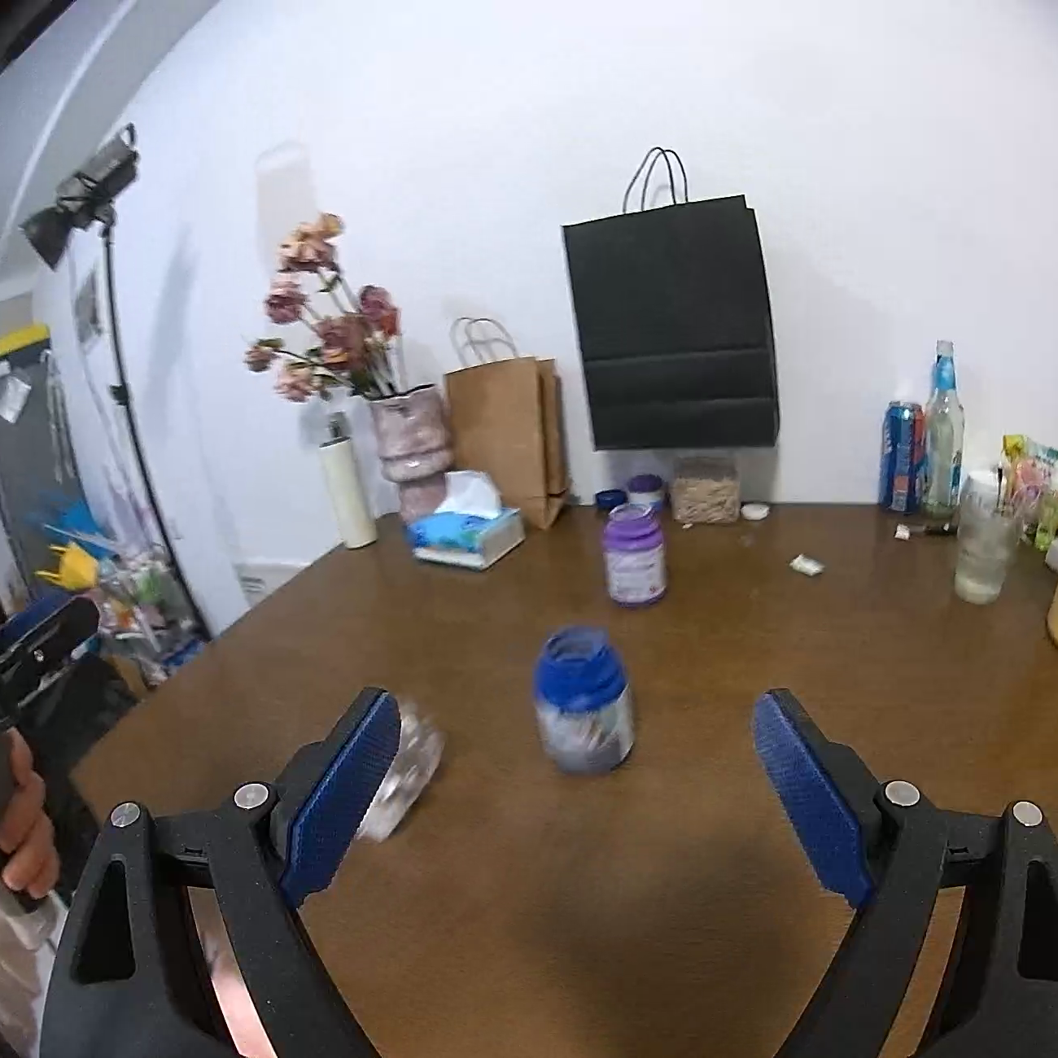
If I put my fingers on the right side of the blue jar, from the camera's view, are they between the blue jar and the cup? yes
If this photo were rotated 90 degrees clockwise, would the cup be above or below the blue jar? below
